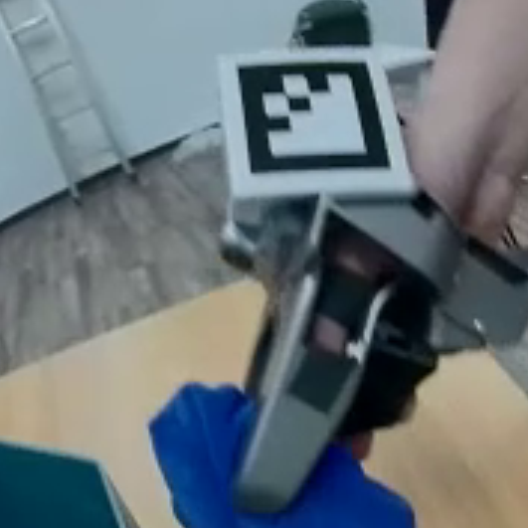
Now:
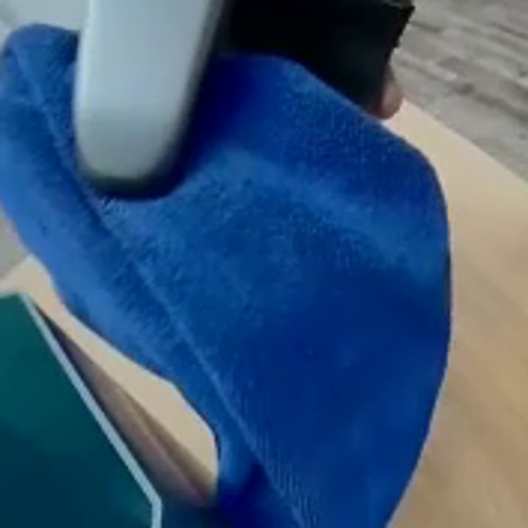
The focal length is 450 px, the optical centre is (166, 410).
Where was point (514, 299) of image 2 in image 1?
[489, 493]
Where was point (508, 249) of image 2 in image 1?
[493, 447]
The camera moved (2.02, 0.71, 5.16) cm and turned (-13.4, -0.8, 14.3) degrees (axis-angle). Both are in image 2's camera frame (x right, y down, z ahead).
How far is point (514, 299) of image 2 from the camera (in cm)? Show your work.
Match in image 1: (489, 493)
Lens distortion: too large to triangulate
Depth ≈ 34.0 cm
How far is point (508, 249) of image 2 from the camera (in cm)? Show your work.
Match in image 1: (493, 447)
Lens distortion: too large to triangulate
Depth ≈ 35.6 cm
